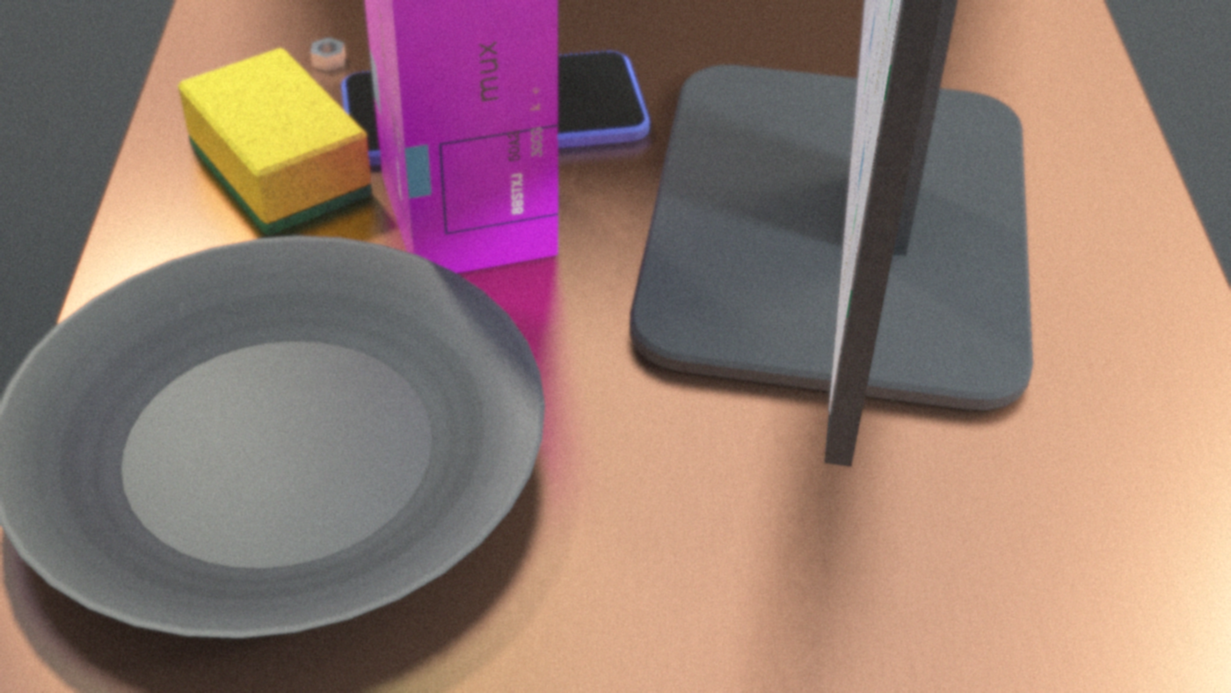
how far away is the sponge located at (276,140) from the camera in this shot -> 69.8 cm.
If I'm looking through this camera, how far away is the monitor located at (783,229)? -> 70.2 cm.
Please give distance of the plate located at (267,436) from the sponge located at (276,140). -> 15.5 cm.
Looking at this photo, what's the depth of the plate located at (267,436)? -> 61.2 cm.
